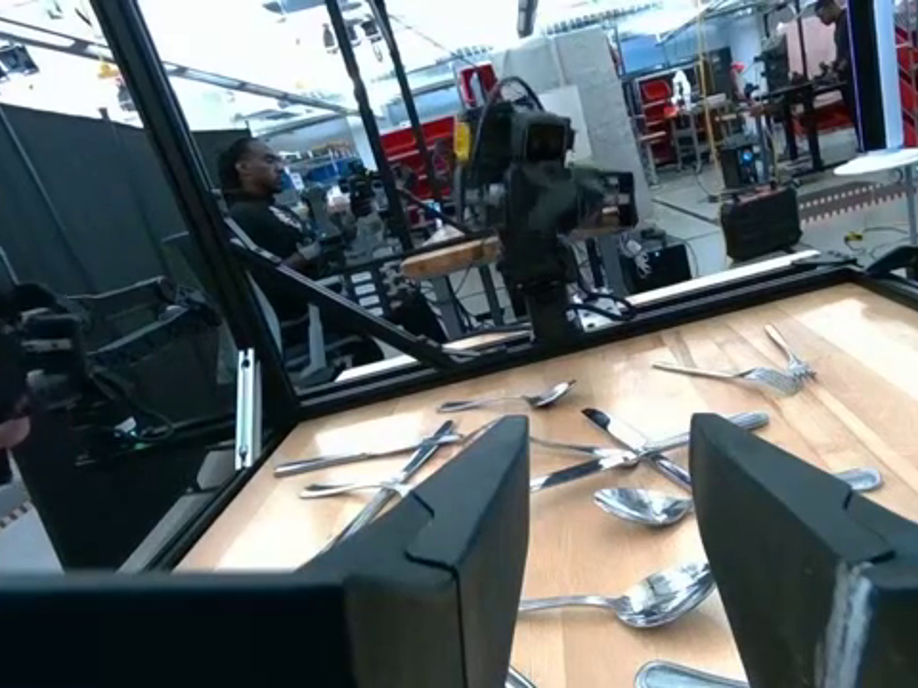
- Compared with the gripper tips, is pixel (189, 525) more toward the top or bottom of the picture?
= bottom
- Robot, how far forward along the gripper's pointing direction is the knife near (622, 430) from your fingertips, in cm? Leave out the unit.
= 37.0
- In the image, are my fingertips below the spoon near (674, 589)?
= no
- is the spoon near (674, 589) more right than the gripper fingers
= yes
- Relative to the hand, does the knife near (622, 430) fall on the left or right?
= right
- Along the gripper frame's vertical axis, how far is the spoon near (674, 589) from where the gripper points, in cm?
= down by 17.6
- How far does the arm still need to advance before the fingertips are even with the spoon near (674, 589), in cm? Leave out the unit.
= 15.8
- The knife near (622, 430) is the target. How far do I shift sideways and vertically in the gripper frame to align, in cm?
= right by 4.6 / down by 20.1
